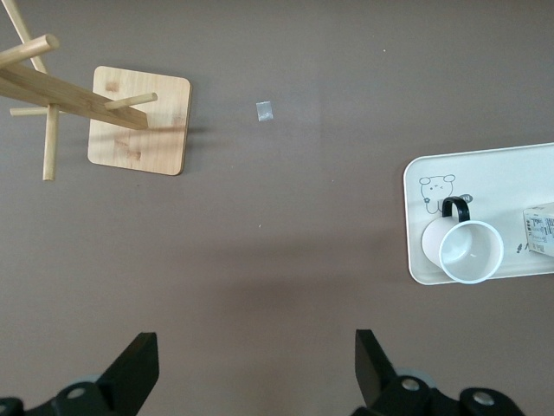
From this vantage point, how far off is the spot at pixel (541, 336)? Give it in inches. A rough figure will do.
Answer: 23
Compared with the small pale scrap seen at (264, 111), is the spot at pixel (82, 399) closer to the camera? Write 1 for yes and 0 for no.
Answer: 1
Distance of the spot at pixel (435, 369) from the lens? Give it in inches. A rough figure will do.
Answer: 23
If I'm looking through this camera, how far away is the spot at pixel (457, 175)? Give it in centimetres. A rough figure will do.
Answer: 56
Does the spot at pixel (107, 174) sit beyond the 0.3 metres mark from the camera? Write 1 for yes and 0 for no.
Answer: 1
